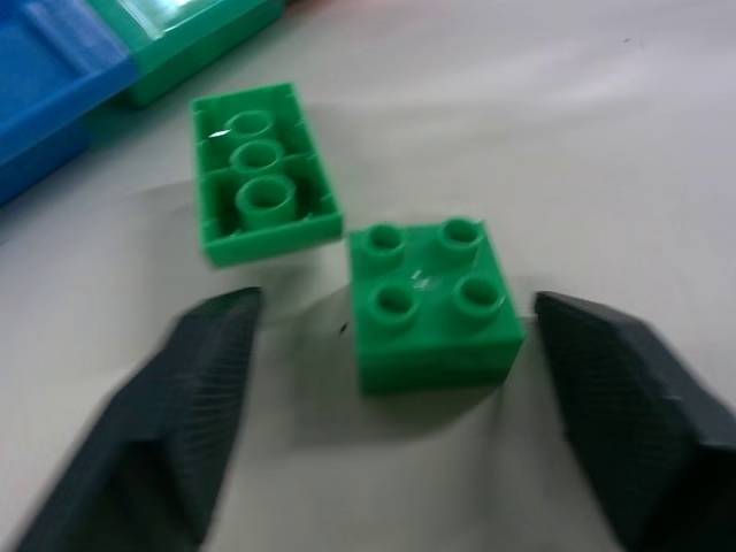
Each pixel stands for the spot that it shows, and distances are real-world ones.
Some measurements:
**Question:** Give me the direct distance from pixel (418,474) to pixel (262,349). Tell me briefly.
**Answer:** About 1.8 inches apart.

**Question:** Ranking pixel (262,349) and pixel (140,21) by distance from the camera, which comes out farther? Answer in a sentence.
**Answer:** That would be pixel (140,21).

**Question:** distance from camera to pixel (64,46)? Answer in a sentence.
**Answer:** Pixel (64,46) sits about 5.1 inches away.

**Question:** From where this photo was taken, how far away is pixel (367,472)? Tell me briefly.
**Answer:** 3.5 inches from the camera.

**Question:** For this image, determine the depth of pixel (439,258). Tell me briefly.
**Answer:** Maybe 3.9 inches.

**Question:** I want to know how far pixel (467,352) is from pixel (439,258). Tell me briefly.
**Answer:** Around 0.9 inches, point to point.

